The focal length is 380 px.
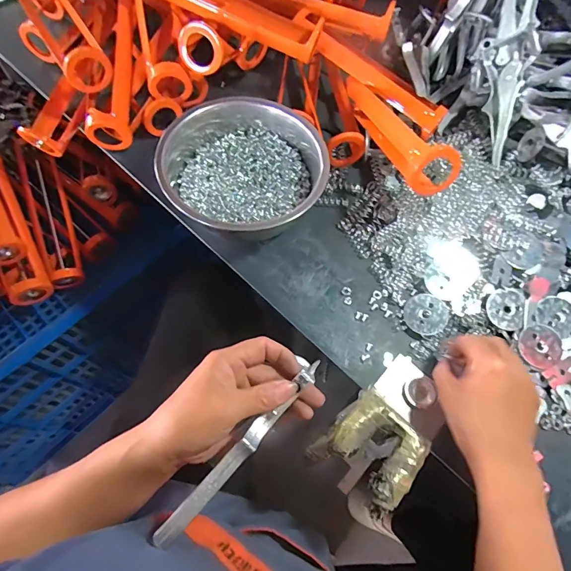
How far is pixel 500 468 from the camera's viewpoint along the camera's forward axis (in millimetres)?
298

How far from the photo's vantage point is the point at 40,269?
1.747 feet

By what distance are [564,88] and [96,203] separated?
0.681m

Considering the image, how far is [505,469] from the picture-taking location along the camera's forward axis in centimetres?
29.6

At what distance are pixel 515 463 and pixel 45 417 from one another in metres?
0.821

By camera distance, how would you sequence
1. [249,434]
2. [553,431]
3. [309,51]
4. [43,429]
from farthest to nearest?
[43,429], [309,51], [553,431], [249,434]

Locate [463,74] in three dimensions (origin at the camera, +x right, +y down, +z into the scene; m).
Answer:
(0.258, -0.306, 0.554)

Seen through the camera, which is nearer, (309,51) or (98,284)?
(309,51)

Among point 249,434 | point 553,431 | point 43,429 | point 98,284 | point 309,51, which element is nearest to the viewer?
point 249,434

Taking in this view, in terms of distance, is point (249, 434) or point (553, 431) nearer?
point (249, 434)

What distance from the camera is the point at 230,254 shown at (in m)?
0.448

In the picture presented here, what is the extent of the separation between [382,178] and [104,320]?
0.513 metres

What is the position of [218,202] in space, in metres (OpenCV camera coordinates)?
(-0.078, -0.097, 0.449)

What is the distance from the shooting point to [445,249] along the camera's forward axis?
1.459 feet

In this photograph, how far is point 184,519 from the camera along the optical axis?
10.92 inches

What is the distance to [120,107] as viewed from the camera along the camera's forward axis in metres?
0.472

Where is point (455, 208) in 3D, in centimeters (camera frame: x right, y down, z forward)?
(20.0, -9.1, 45.1)

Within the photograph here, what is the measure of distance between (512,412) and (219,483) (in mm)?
240

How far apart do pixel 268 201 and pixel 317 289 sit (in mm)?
121

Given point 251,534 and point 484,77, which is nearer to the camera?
point 251,534

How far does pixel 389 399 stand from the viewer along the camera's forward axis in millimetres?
392

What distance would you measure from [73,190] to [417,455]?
60.4 cm

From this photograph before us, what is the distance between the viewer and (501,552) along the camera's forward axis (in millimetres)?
285
